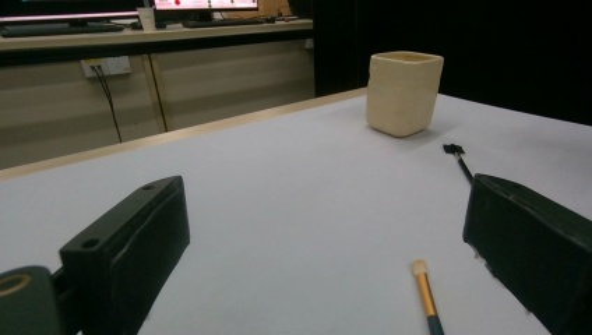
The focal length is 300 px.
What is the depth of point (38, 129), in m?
1.19
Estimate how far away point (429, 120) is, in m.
0.46
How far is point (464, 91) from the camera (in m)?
0.94
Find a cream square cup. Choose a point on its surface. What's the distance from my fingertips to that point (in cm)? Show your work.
Where the fingertips would meet: pixel (324, 185), depth: about 11.2 cm
Cream square cup: pixel (404, 91), depth: about 41.1 cm
Ahead = object depth - fingertip depth = 41.1 - 11.2 = 29.9 cm
Right of the fingertips: about 13.8 cm
Down from the fingertips: about -11.0 cm
Distance = sqrt(ahead^2 + right^2 + down^2) = sqrt(29.9^2 + 13.8^2 + (-11.0)^2) = 34.7 cm
